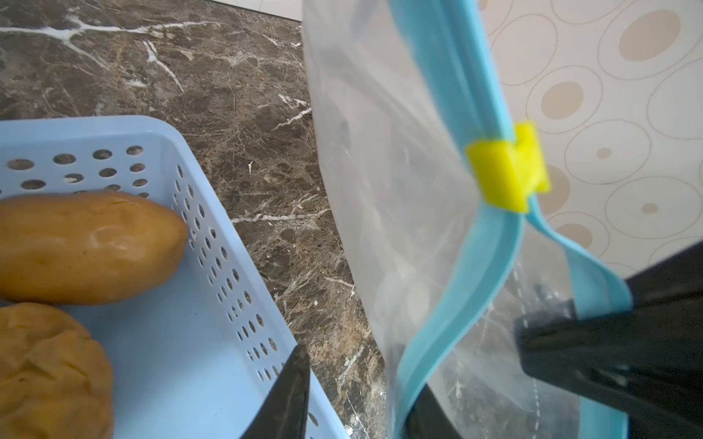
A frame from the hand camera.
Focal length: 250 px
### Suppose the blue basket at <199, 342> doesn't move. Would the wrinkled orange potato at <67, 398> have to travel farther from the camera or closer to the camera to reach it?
Farther.

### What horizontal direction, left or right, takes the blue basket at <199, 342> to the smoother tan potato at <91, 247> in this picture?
Left.

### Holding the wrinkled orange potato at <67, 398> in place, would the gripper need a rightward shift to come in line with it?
No.

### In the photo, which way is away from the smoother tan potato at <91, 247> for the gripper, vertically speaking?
Down.

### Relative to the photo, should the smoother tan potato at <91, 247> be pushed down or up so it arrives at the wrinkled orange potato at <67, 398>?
Down.

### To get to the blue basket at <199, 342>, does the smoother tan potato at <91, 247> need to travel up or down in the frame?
Down.

